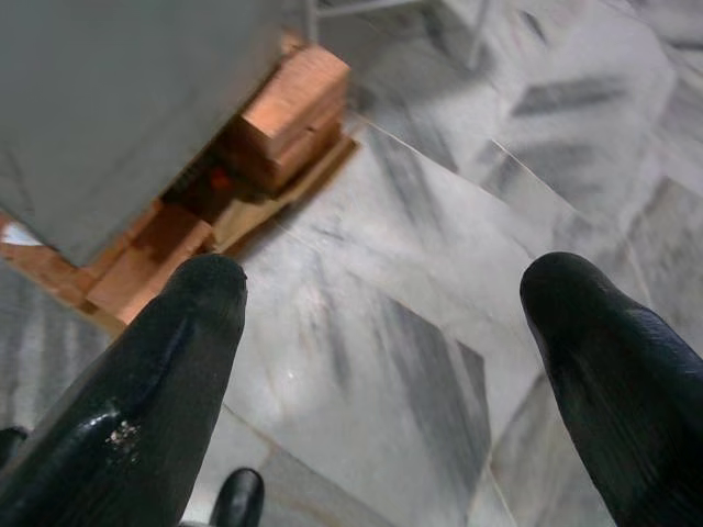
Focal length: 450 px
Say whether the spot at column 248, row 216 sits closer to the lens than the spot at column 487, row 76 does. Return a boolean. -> true
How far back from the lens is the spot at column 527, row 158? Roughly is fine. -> Looking through the camera, the spot at column 527, row 158 is about 932 mm away.
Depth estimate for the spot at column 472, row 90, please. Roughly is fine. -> The range from the camera to the spot at column 472, row 90 is 975 mm.
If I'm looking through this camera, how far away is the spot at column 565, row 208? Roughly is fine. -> The distance between the lens and the spot at column 565, row 208 is 903 mm.
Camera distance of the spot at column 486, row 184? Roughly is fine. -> The z-distance from the camera to the spot at column 486, row 184 is 896 mm.
